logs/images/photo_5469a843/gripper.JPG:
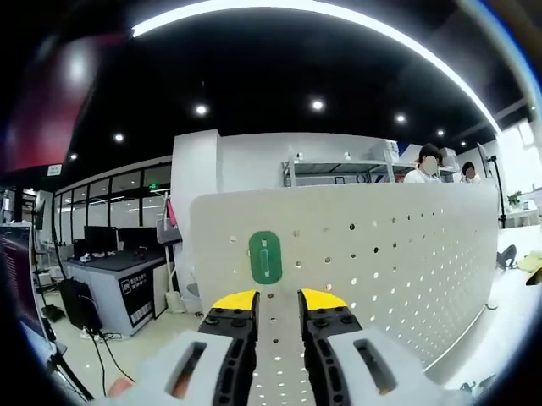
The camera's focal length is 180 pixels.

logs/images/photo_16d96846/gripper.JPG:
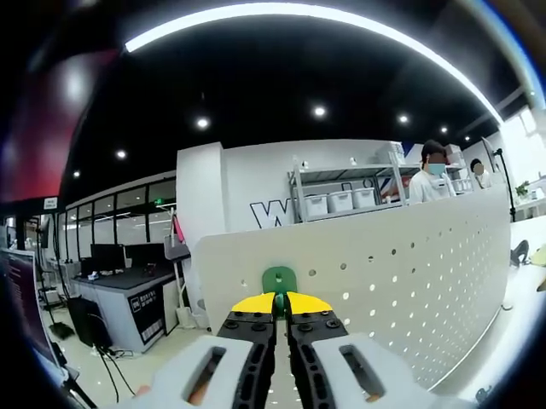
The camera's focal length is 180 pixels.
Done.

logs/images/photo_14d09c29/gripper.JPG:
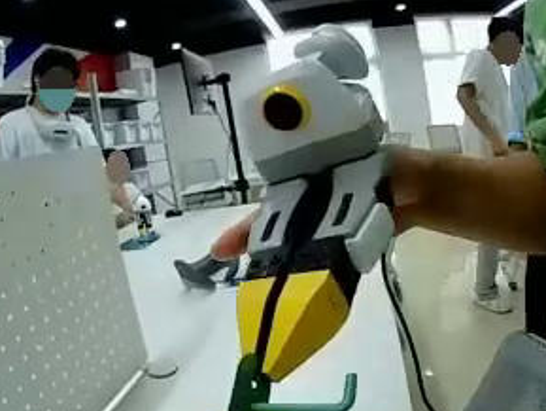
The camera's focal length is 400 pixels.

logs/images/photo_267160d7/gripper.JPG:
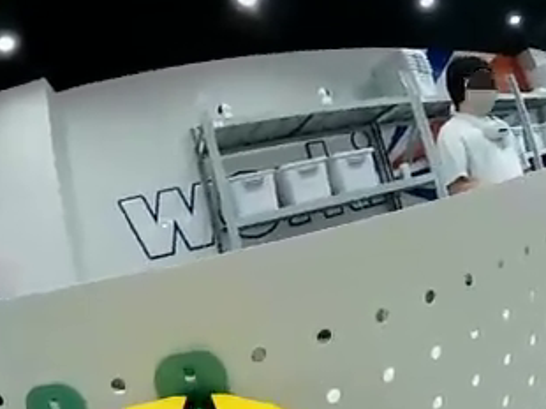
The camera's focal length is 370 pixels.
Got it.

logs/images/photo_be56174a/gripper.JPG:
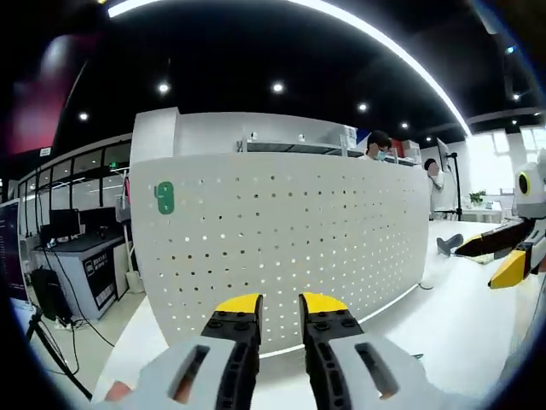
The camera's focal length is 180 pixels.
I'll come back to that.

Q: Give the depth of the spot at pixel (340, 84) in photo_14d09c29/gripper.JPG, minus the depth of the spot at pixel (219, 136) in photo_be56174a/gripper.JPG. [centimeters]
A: -235 cm
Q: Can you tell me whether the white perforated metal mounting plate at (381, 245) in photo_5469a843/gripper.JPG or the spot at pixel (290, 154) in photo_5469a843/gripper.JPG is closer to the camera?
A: the white perforated metal mounting plate at (381, 245) in photo_5469a843/gripper.JPG
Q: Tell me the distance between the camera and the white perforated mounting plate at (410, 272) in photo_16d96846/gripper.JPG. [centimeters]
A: 13 cm
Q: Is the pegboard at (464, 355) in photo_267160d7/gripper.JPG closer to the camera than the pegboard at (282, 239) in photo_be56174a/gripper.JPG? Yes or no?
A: yes
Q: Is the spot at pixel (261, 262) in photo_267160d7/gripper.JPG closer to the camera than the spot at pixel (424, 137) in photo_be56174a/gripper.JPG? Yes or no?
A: yes
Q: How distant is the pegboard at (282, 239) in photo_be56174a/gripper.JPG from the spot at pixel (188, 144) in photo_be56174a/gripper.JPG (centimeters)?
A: 273 cm
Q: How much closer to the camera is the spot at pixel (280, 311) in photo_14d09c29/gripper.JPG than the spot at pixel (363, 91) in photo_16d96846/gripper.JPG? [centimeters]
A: 201 cm
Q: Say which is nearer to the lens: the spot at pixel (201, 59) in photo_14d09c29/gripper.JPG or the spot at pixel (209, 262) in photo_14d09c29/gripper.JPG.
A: the spot at pixel (209, 262) in photo_14d09c29/gripper.JPG
